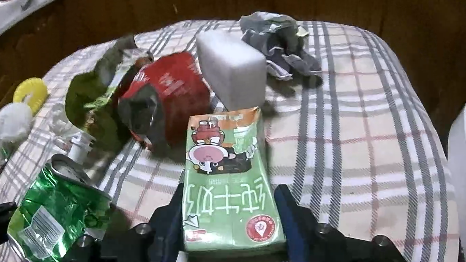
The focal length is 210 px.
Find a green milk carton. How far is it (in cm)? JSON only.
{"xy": [231, 216], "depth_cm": 9.0}
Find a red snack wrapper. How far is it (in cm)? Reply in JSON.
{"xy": [167, 92], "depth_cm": 12.4}
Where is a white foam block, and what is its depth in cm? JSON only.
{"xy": [233, 67], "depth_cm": 13.0}
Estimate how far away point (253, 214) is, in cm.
9.0
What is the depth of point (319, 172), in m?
0.12
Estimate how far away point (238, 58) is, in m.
0.13
